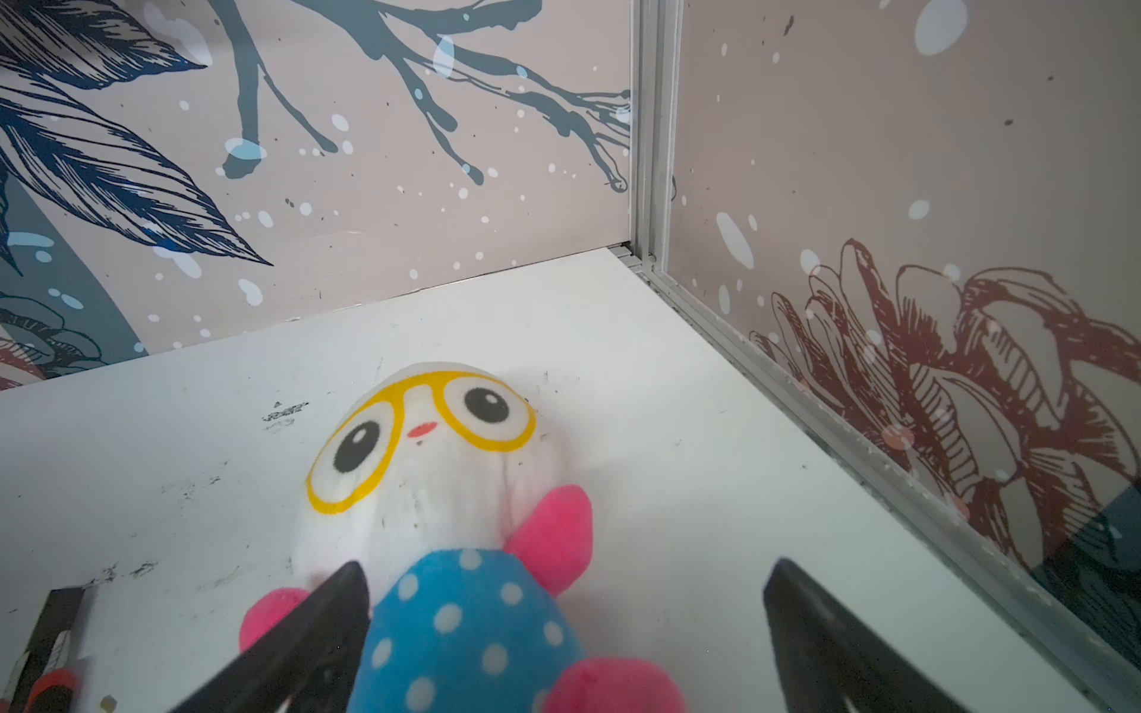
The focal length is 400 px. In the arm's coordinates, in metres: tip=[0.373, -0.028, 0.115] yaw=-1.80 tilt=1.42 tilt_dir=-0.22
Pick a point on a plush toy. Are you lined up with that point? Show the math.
Plush toy: pixel (434, 498)
Going straight down, the gripper lands at: (572, 656)
Offset right in the picture ≈ -0.050 m
Offset up in the picture ≈ 0.044 m
Picture right, in the arm's axes = (cos(yaw), sin(yaw)) = (cos(-1.80), sin(-1.80)) = (-0.227, -0.974)
Picture up, in the arm's axes = (-sin(yaw), cos(yaw)) = (0.974, -0.227)
Move = offset right * picture right + offset up * picture up = -0.050 * (-0.227, -0.974) + 0.044 * (0.974, -0.227) = (0.054, 0.039) m
New position = tip + move = (0.373, -0.028) + (0.054, 0.039) = (0.427, 0.011) m
Distance to move = sqrt(0.054^2 + 0.039^2) = 0.067 m
Lined up (within 0.02 m)? 0.067 >= 0.02, so no
